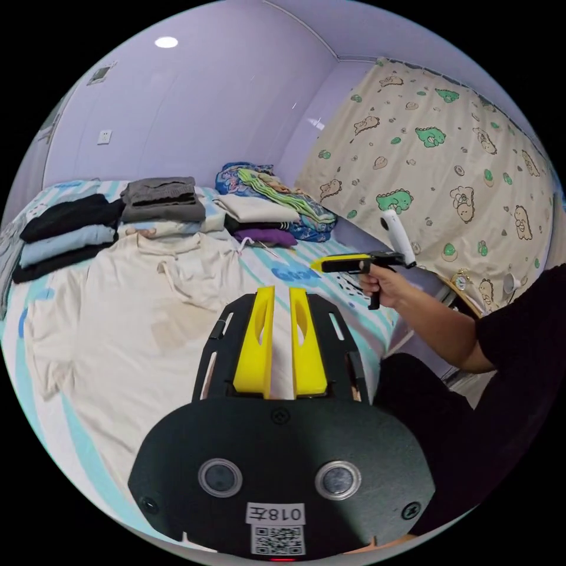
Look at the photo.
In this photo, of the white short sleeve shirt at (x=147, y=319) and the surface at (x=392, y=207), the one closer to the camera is the white short sleeve shirt at (x=147, y=319).
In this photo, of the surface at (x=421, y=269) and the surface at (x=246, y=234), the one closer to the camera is the surface at (x=246, y=234).
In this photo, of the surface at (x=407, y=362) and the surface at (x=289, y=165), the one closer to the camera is the surface at (x=407, y=362).
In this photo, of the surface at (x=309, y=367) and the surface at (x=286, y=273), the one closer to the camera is the surface at (x=309, y=367).
